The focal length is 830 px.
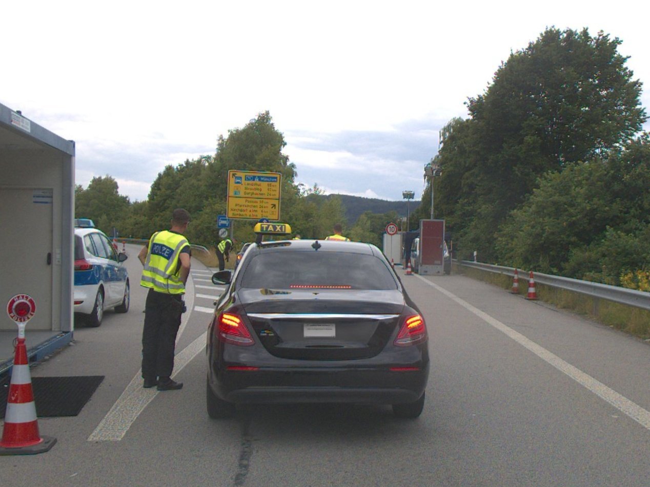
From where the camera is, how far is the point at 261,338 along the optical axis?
6.17 meters

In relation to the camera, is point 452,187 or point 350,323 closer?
point 350,323

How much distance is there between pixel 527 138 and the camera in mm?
39806

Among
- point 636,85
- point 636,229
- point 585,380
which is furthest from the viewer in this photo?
point 636,85

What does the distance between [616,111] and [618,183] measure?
1853cm

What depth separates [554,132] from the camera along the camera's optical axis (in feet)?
133

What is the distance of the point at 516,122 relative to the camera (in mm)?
41163

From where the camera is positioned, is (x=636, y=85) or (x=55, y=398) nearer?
(x=55, y=398)

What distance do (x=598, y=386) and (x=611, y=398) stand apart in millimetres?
715

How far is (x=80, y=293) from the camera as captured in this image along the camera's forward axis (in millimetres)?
13559

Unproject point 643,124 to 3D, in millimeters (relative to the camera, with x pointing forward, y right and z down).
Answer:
(41758, 16252, -5829)

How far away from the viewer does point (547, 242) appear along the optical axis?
24.8 m

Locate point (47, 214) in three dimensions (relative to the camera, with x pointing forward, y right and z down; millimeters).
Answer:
(12262, -4055, -408)

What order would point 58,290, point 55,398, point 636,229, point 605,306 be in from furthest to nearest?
point 636,229, point 605,306, point 58,290, point 55,398

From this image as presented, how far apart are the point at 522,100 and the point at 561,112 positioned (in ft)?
6.88

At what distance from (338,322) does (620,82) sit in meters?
39.7

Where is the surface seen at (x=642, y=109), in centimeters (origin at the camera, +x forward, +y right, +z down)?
(4148, 1614, -647)

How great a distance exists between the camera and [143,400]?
778 centimetres

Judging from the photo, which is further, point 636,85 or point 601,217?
point 636,85

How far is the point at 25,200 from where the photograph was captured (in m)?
12.3

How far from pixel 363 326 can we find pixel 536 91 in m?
37.1

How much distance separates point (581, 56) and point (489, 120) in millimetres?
5528

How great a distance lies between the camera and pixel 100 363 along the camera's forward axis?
10152 mm
